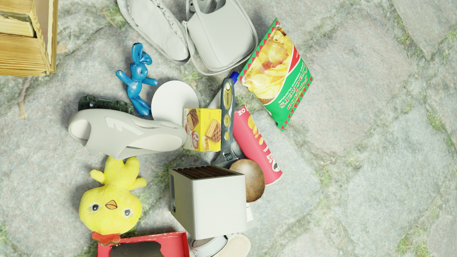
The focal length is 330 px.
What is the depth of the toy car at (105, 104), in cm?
76.0
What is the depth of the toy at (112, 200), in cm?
75.0
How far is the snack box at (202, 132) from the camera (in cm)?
81.9
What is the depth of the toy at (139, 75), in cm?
77.8
